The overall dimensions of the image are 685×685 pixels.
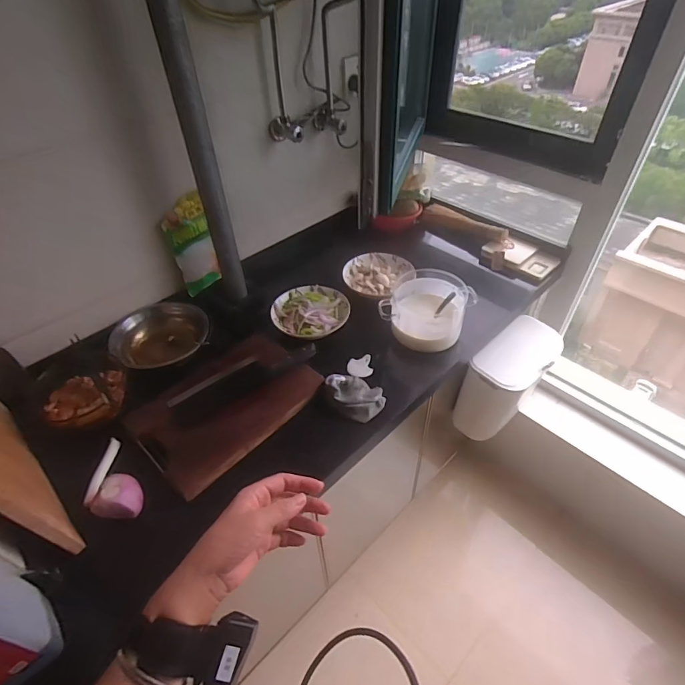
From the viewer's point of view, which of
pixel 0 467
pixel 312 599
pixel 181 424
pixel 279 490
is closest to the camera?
pixel 279 490

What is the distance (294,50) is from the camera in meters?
0.933

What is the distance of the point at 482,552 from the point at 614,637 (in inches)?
25.24

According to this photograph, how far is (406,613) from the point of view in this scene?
123.8 cm

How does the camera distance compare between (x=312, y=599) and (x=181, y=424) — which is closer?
(x=181, y=424)

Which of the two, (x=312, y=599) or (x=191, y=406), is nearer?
(x=191, y=406)

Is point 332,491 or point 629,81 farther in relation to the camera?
point 332,491

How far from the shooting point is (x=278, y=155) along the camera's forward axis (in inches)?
40.95

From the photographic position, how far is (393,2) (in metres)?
0.665

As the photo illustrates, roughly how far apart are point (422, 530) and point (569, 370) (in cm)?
86.3

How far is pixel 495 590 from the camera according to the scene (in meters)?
1.279

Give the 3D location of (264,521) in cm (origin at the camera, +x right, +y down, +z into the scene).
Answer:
(-7.3, 16.7, 39.7)

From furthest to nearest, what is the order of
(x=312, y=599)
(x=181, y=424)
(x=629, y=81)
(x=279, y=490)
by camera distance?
(x=312, y=599) > (x=629, y=81) > (x=181, y=424) > (x=279, y=490)

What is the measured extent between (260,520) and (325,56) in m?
1.009

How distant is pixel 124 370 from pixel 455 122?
1077 millimetres

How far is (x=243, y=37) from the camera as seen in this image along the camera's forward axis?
86.5 cm

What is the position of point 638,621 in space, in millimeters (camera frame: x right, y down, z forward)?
(1002, 945, 1439)

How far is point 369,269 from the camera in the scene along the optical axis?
3.525 ft

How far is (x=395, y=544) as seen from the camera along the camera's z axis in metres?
1.306

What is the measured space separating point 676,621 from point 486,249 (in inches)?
52.39

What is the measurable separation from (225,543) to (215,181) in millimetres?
687

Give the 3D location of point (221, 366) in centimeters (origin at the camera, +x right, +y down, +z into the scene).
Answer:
(-25.9, 5.1, 91.2)

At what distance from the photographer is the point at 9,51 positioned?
809 mm
